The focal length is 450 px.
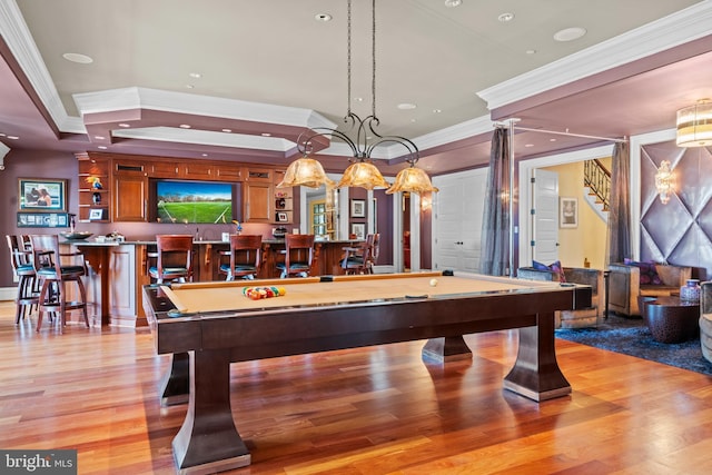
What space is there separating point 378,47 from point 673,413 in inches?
144

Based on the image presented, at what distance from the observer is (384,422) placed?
263cm

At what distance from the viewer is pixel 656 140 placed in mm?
6207

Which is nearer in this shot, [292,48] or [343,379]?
[343,379]

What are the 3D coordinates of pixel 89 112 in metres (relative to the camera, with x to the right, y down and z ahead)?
(-3.49, -1.63, 5.88)

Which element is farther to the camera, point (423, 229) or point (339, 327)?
point (423, 229)

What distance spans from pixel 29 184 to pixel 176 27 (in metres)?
5.70

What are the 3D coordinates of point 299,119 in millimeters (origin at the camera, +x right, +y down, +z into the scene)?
(-805, -1690, 6438)

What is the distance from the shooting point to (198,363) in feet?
7.02

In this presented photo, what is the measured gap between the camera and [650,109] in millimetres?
5141

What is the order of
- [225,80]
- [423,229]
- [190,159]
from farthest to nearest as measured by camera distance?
[423,229], [190,159], [225,80]

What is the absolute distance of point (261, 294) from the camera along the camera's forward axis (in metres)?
2.50

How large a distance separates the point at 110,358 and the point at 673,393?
4.39 metres

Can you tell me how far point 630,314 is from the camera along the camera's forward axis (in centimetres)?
554

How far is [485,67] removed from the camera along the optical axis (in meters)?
4.75

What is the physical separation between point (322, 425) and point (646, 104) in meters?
4.84

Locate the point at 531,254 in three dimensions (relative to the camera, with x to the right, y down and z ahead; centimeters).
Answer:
(315, 30, 806)

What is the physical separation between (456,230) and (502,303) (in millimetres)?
7331

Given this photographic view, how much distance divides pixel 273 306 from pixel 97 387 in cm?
189

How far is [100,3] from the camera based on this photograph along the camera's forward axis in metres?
3.46

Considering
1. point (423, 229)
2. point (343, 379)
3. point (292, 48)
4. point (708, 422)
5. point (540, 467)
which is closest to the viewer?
point (540, 467)

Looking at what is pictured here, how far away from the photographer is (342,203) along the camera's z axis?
36.4ft

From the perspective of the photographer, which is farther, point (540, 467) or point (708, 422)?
point (708, 422)
